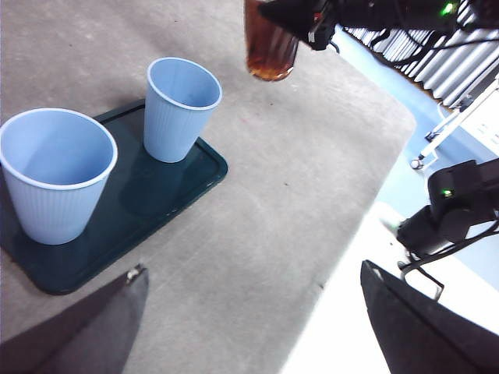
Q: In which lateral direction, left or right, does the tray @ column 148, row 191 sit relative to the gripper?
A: Left.
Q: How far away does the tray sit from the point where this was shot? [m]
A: 0.42m.
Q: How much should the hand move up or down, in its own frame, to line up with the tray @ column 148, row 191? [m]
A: Down 0.08m.
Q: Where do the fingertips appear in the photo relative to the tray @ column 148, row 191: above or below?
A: Below.
